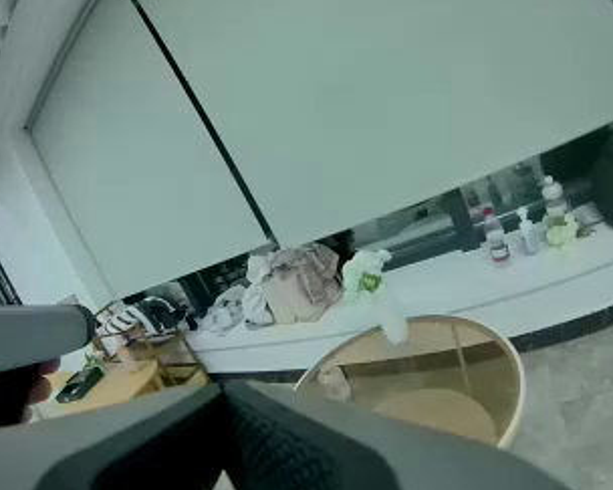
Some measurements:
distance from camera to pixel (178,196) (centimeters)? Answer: Approximately 166.0 centimeters
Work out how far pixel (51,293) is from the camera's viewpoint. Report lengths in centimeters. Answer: Approximately 253.9 centimeters
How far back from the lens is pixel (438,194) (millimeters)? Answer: Approximately 1228 millimeters
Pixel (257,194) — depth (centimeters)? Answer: Approximately 150.8 centimeters
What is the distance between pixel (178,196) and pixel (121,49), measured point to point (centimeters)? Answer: Approximately 99.2 centimeters
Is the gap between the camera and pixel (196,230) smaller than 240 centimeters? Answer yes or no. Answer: Yes
